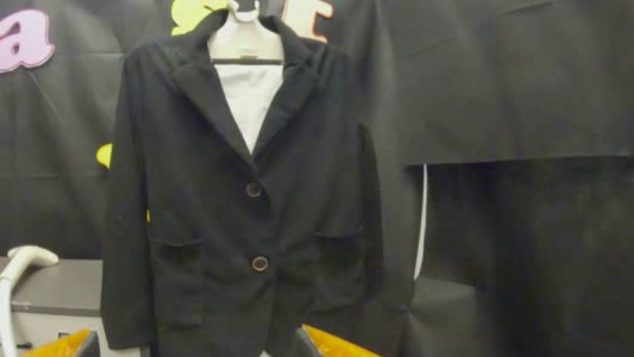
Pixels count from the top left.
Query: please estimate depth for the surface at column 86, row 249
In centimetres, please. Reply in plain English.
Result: The surface at column 86, row 249 lies at roughly 90.2 cm from the camera.
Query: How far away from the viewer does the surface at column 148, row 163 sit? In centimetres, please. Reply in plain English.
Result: The camera sees the surface at column 148, row 163 at a depth of 54.9 cm.
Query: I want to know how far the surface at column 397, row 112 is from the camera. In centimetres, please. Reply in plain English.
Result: The range from the camera to the surface at column 397, row 112 is 127.4 cm.
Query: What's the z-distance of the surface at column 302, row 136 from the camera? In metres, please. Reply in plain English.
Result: The z-distance from the camera to the surface at column 302, row 136 is 0.638 m.
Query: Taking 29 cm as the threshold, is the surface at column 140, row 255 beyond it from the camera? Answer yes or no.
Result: Yes
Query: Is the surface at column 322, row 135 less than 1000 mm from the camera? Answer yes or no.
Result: Yes
